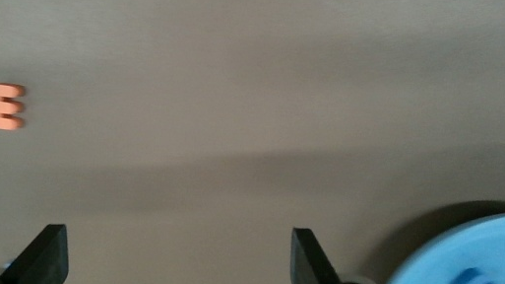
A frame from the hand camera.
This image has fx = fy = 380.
To aim the arm at the blue plate at (486,255), jog it 20.5 centimeters to the right and 5.2 centimeters down.
Depth-wise, along the approach, the blue plate at (486,255) lies in front of the fingers by 9.2 centimeters.
